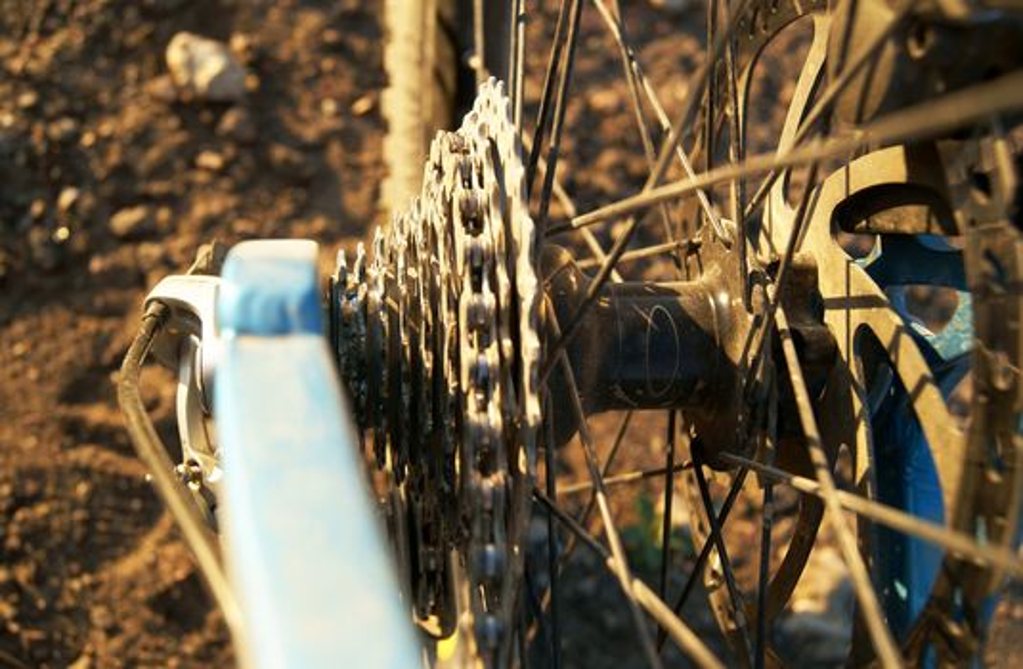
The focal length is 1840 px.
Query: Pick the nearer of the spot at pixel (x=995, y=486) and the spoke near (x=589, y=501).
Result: For the spot at pixel (x=995, y=486) versus the spoke near (x=589, y=501), closer to the camera is the spot at pixel (x=995, y=486).
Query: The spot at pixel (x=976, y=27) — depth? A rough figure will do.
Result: The distance from the camera to the spot at pixel (x=976, y=27) is 309 mm.
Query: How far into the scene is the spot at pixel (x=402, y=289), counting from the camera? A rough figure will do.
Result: Measured from the camera, the spot at pixel (x=402, y=289) is 368 mm away.
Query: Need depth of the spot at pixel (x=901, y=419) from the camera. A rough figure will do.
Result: Along the camera's viewing axis, the spot at pixel (x=901, y=419) is 363 mm out.
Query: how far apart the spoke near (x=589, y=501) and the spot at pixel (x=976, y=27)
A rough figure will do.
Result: The vector from the spoke near (x=589, y=501) to the spot at pixel (x=976, y=27) has a length of 199 mm.
